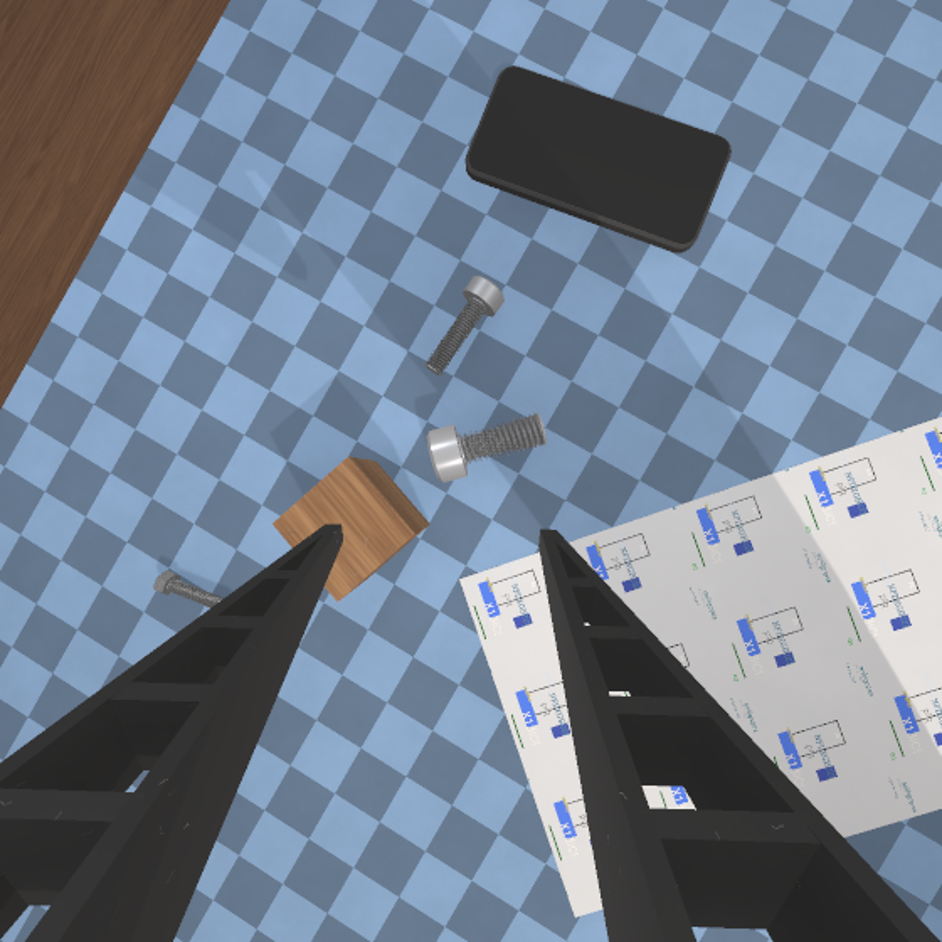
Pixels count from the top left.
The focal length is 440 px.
Prompt: Are my fingertips within 40 cm of the sheet of paper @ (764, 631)? Write 1 for yes and 0 for no.
Response: 1

Prompt: Is the phone at a distance of less than 51 cm from the tips of the gripper fingers? Write 1 for yes and 0 for no.
Response: 1

Prompt: Shift needed to aim at the bolt @ (184, 589), excluding any forward motion?
Response: left by 16.7 cm, down by 10.2 cm

Prompt: Work out how the tool tip must move in its own frame to touch the bolt @ (478, 305).
Response: right by 1.1 cm, up by 5.7 cm, forward by 15.5 cm

Prompt: How far away along the pointing direction is the block from the gripper fingertips?
Response: about 7.2 cm

Prompt: Find: distance between gripper tips and the spot at (340, 791).
Response: about 23.1 cm

Prompt: How far are the fingers' ends from the bolt @ (463, 448)?
Response: about 11.4 cm

Prompt: Is the block further left than the gripper is? Write 1 for yes and 0 for no.
Response: 1

